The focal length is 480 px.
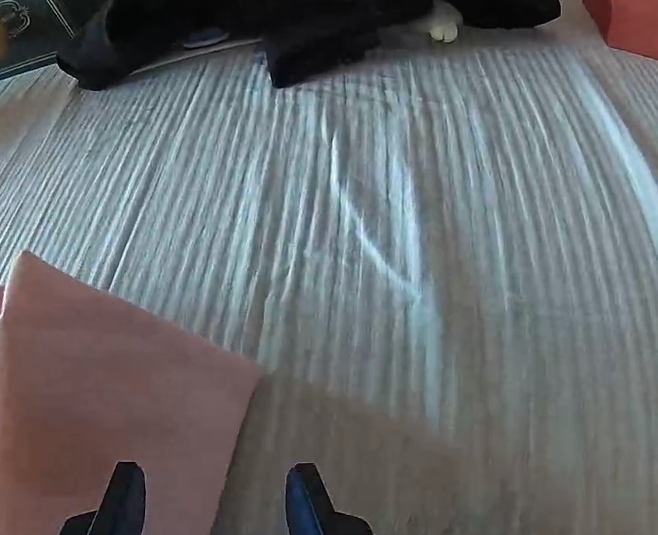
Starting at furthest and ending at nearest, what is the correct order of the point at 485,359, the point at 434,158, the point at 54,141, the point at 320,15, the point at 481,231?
1. the point at 54,141
2. the point at 320,15
3. the point at 434,158
4. the point at 481,231
5. the point at 485,359

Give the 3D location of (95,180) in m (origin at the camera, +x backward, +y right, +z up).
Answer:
(-0.317, -0.166, 0.069)

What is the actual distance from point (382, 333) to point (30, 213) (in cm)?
27.9

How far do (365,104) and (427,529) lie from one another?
252mm

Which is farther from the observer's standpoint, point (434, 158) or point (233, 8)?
point (233, 8)

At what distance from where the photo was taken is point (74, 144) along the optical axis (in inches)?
14.10

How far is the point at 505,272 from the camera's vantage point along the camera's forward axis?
0.708ft

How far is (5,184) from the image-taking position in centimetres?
35.1

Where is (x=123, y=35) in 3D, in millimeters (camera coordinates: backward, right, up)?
(-331, -150, 196)

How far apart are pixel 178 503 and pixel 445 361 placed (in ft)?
0.396

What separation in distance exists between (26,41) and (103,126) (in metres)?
0.272

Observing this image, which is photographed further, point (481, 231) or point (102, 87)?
point (102, 87)

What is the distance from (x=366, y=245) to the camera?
9.32 inches

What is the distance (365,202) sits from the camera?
254mm

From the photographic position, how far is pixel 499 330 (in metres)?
0.199

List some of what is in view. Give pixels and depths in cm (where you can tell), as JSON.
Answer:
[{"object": "pink garment", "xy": [75, 432]}, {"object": "sheet", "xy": [486, 292], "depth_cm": 21.1}]

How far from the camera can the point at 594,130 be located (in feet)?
0.878

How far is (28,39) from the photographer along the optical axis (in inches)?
18.38
